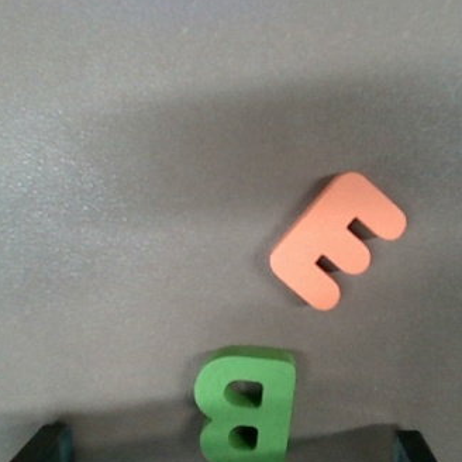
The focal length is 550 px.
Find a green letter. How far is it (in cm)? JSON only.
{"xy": [244, 434], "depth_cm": 14.8}
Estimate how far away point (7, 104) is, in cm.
13.7
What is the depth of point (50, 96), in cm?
13.7
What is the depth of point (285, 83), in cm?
13.8
